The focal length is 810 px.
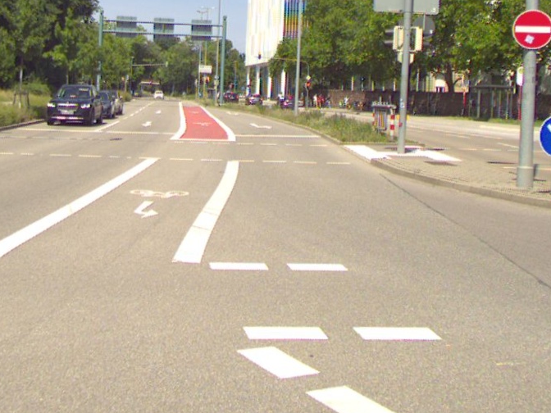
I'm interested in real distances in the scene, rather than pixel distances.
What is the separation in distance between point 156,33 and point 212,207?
60.1m

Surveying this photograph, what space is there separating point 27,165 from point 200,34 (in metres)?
55.4

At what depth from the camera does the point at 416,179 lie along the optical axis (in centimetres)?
1509

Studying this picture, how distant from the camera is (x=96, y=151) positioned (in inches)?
757

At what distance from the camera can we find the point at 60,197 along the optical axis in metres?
11.1

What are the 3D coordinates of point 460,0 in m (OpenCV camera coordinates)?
(14.80, -16.13, 67.42)

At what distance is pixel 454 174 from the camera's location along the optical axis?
1474 centimetres

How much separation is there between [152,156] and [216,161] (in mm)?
1710

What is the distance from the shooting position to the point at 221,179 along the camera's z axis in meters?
14.0

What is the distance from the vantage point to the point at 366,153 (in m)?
20.4

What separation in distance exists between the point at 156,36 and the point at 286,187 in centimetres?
5769

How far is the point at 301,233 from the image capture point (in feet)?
29.5

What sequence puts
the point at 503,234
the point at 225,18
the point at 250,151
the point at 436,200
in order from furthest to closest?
the point at 225,18
the point at 250,151
the point at 436,200
the point at 503,234

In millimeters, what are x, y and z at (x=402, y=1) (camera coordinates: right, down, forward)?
(3206, -5088, 21186)

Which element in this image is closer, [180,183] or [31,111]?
[180,183]

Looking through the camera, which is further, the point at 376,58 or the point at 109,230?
the point at 376,58

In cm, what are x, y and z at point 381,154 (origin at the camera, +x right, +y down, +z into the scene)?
(251, -125, 2035)

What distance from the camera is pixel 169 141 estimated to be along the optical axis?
920 inches

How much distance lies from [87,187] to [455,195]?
557cm

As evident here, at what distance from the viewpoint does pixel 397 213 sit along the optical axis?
421 inches

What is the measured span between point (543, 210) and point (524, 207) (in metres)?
0.36

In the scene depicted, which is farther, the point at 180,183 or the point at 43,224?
the point at 180,183

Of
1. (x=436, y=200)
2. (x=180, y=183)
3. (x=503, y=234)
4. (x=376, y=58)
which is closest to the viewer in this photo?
(x=503, y=234)
